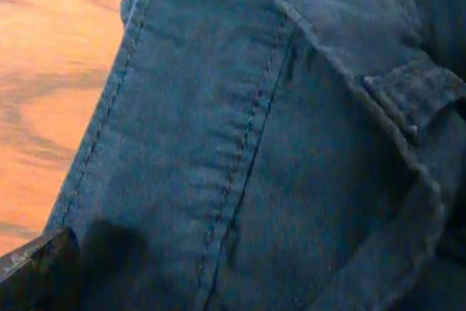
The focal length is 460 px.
[INFO] hand move to the navy garment @ (309,206) (m): right by 0.001, up by 0.014, forward by 0.001
